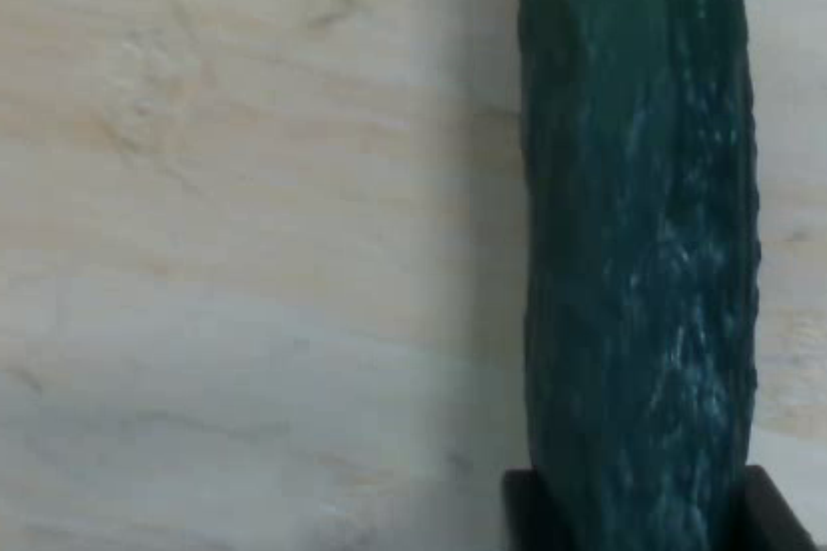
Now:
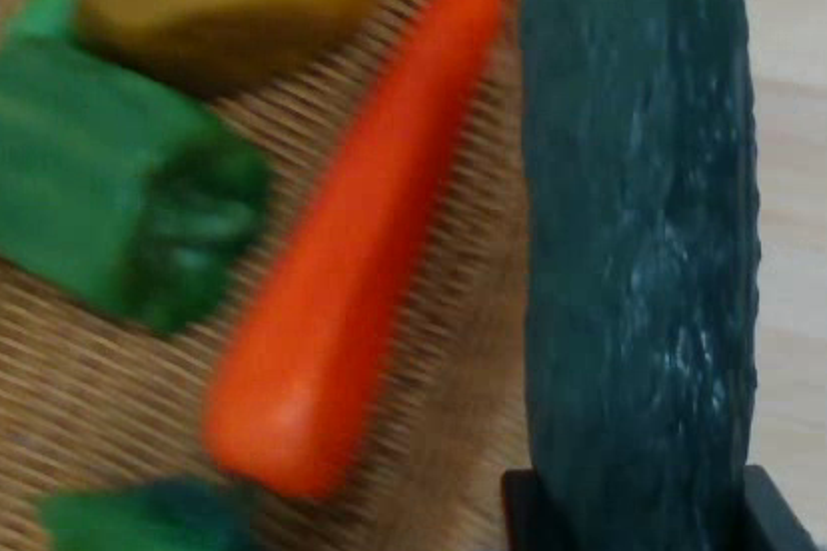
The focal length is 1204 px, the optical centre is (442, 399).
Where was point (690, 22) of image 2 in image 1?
moved
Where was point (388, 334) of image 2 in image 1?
out of view
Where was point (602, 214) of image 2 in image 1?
moved
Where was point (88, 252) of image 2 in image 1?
out of view
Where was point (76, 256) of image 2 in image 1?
out of view
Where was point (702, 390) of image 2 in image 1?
moved
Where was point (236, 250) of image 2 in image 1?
out of view
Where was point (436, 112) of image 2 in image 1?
out of view
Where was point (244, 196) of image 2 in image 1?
out of view
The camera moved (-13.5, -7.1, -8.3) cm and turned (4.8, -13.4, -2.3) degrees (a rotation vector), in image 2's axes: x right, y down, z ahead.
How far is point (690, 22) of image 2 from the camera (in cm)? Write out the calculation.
Match in image 1: it moved, so can't triangulate
Depth by eye ≈ 16.5 cm
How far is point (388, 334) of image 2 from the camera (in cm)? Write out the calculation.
Match in image 1: out of view, so can't triangulate
Depth by eye ≈ 35.4 cm
